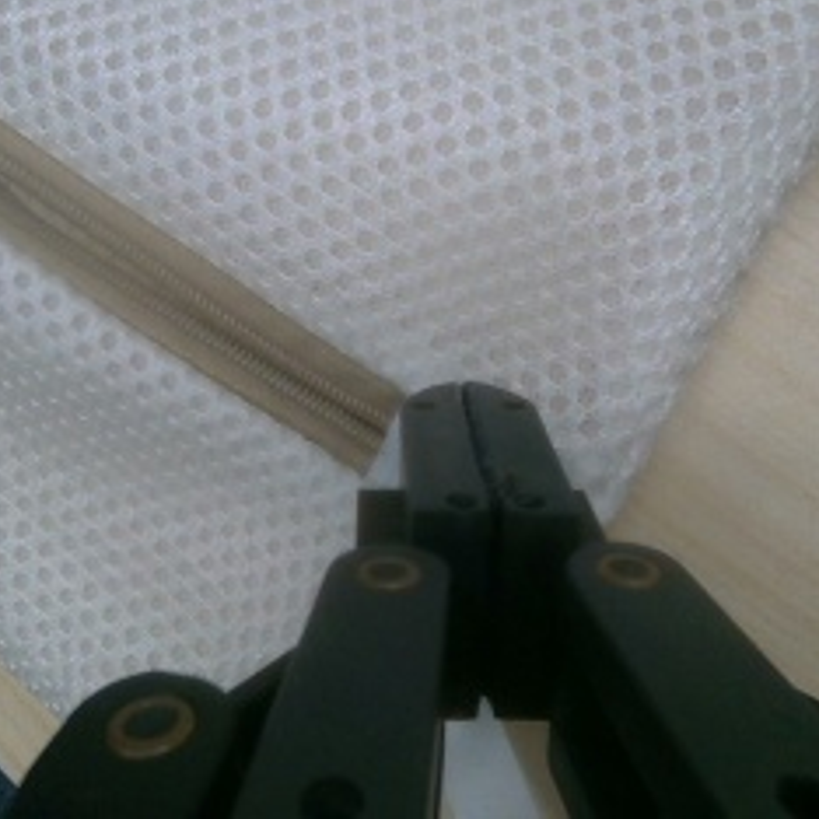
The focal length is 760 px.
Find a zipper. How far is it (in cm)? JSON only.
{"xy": [138, 271], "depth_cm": 10.4}
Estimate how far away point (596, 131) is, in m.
0.10
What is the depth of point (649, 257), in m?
0.10
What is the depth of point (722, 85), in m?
0.10
